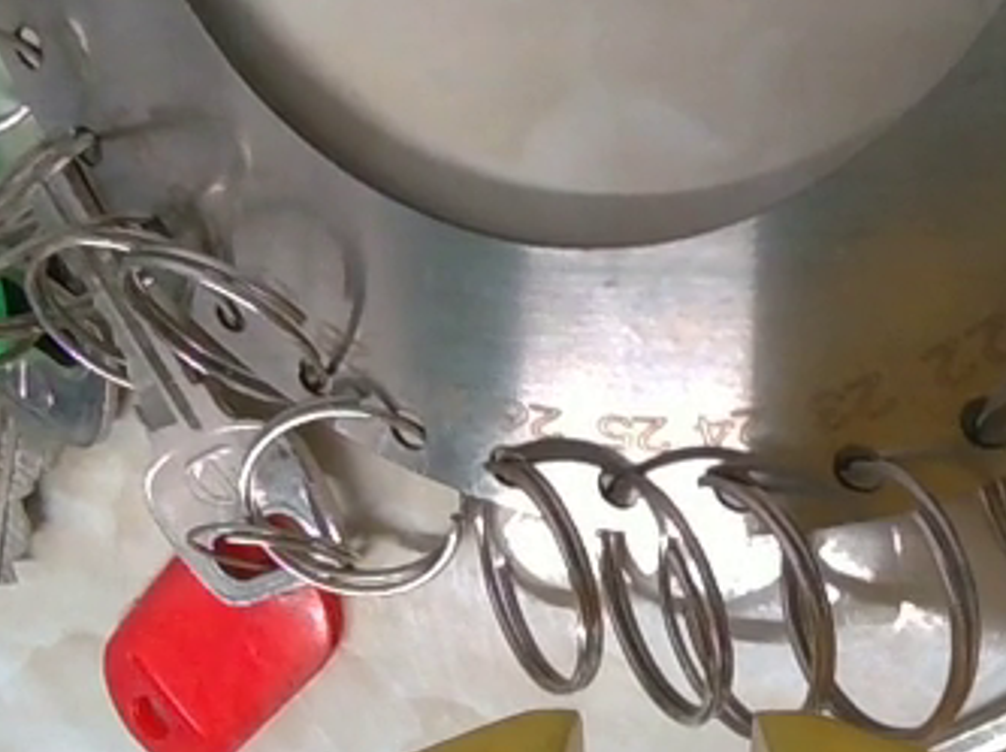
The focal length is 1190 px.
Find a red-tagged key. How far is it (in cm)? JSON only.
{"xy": [200, 668], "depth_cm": 14.6}
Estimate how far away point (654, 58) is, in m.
0.097
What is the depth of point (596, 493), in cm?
11.5
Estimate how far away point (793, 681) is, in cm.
11.3
